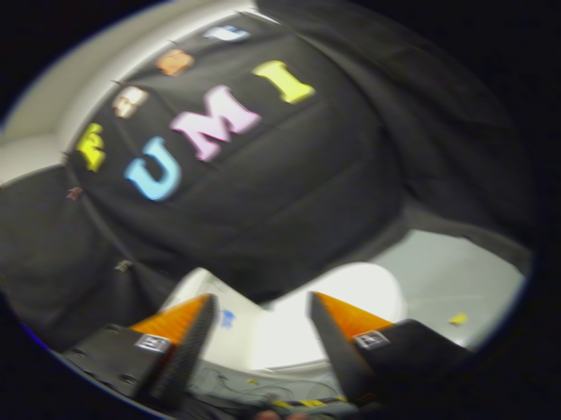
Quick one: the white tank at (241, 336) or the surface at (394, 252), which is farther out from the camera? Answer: the surface at (394, 252)
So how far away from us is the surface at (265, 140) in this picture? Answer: 87.1 centimetres
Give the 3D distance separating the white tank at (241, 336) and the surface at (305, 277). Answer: 75.6 centimetres
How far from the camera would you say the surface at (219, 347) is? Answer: 38.2 centimetres
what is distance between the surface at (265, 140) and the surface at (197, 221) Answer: 60.4 centimetres
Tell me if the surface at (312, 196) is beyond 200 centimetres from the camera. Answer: no
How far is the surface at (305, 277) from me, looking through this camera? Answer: 117.0 centimetres
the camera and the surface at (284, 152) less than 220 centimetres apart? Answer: yes
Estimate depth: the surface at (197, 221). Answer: 96.1 centimetres
